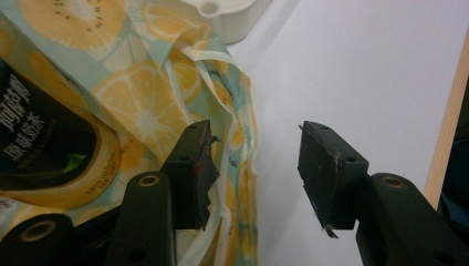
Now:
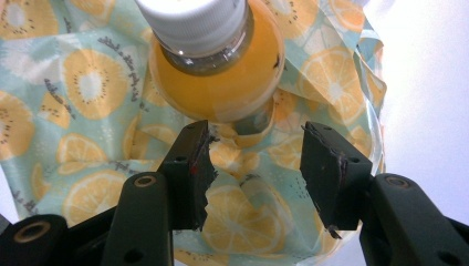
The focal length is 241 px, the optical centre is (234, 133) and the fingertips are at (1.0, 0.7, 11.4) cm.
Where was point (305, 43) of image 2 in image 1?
[108, 57]
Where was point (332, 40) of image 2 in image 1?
[139, 52]
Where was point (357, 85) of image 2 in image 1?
[177, 112]
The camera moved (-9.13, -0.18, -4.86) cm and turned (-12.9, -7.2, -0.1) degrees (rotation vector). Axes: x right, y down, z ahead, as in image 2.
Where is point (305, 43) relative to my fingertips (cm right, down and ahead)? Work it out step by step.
Same point in image 1: (108, 57)
Lens distortion: small
Corrected for the turn = (108, 57) rotated by (12.9, 7.2, 0.1) degrees = (134, -2)
Shift in x = 134 - 305 = -171 px
Pixels from centre = 134 - 234 = -100 px
Depth = (focal length * move right - pixels from centre * move ahead) / shift = (241 * (-9.13) - (-100) * (-4.86)) / (-171) = (-2200.33 - 486) / (-171) = -2686.33 / (-171) = 15.7 cm
Right of the camera = (x - centre x) * depth / focal length = (305 - 234) * 15.7 / 241 = 4.6 cm
Down from the camera = (y - centre y) * depth / focal length = (43 - 133) * 15.7 / 241 = -5.9 cm
Offset = (right, down, depth) - fingertips = (4.6, -5.9, 15.7) - (1.0, 0.7, 11.4) = (3.6, -6.6, 4.3) cm
Is that point where the fingertips would close? no
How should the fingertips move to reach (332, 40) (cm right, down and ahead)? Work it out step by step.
Same point in image 1: (139, 52)
Lens distortion: small
Corrected for the turn = (139, 52) rotated by (12.9, 7.2, 0.1) degrees = (165, -10)
Shift in x = 165 - 332 = -167 px
Pixels from centre = 165 - 234 = -69 px
Depth = (focal length * move right - pixels from centre * move ahead) / shift = (241 * (-9.13) - (-69) * (-4.86)) / (-167) = (-2200.33 - 335.34) / (-167) = -2535.67 / (-167) = 15.2 cm
Right of the camera = (x - centre x) * depth / focal length = (332 - 234) * 15.2 / 241 = 6.2 cm
Down from the camera = (y - centre y) * depth / focal length = (40 - 133) * 15.2 / 241 = -5.9 cm
Offset = (right, down, depth) - fingertips = (6.2, -5.9, 15.2) - (1.0, 0.7, 11.4) = (5.2, -6.6, 3.8) cm
Is that point where the fingertips would close? no
